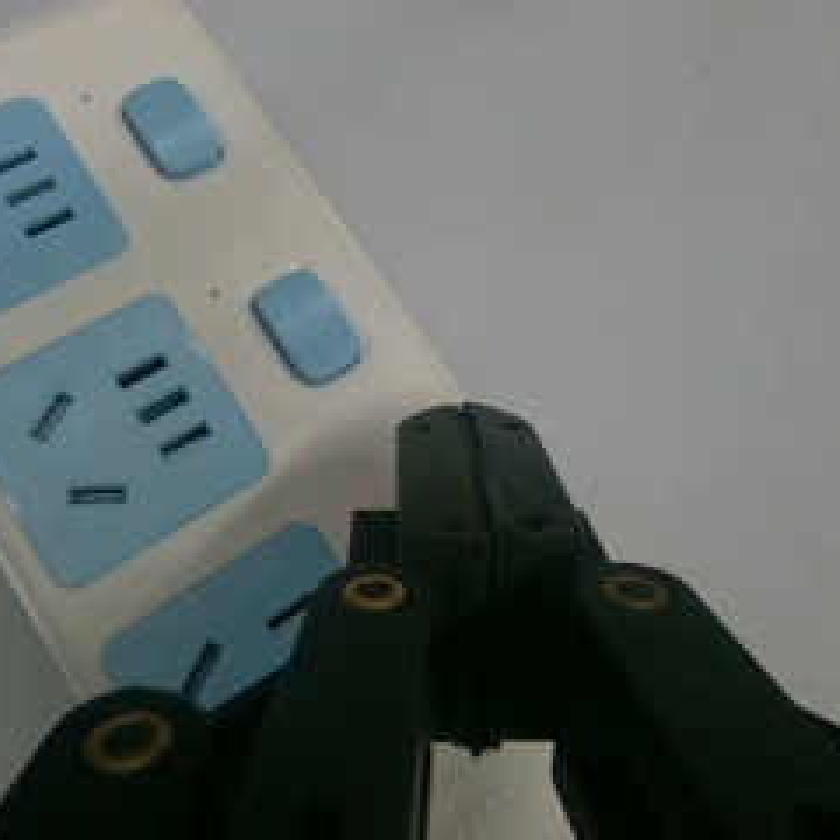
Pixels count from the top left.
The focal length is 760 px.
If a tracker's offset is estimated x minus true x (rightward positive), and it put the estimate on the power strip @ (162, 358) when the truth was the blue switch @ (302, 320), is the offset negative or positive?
negative

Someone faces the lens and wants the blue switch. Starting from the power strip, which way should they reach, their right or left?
left

